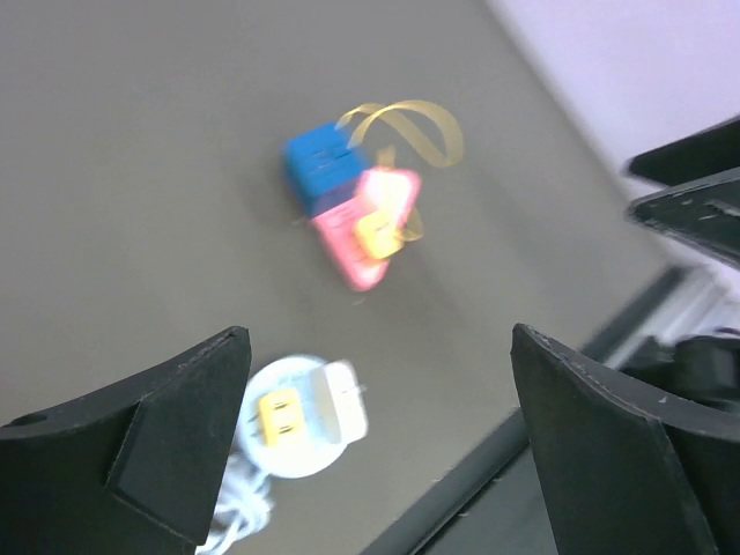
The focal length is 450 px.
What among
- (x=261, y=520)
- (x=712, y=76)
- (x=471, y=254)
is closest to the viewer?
(x=261, y=520)

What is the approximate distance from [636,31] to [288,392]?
713 millimetres

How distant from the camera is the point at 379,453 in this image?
0.435 m

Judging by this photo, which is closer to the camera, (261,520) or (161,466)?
(161,466)

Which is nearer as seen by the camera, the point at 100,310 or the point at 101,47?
the point at 100,310

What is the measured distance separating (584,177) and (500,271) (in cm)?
25.4

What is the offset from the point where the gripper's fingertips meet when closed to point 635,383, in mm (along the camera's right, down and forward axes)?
(54, 3, -55)

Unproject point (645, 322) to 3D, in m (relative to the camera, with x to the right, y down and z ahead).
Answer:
(0.384, 0.062, 0.637)

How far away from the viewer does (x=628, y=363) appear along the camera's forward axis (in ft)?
1.919

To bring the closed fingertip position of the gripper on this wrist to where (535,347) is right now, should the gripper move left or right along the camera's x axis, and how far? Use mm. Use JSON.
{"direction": "right", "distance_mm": 43}

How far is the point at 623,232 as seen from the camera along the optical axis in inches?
26.95

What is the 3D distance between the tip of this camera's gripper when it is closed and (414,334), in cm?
34.8

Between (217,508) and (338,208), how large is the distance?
0.291 meters

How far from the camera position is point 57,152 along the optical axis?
415mm

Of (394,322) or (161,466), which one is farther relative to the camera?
(394,322)

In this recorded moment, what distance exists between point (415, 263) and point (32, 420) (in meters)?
0.462

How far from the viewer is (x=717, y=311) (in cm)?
70.2

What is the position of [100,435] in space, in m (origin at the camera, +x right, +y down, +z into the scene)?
(-0.044, 0.025, 0.071)

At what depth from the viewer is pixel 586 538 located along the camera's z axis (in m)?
0.094

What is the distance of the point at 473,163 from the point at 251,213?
31.1cm

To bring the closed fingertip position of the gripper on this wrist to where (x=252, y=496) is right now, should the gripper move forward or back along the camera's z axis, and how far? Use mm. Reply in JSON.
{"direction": "forward", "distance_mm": 193}

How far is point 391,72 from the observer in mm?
611

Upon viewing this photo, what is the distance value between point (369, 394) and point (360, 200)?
200mm

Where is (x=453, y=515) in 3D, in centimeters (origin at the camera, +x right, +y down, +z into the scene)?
(7.7, 23.5, 44.6)

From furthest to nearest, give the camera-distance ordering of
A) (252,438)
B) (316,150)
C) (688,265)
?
(688,265), (316,150), (252,438)

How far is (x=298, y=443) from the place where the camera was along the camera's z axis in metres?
0.376

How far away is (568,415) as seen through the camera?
103 mm
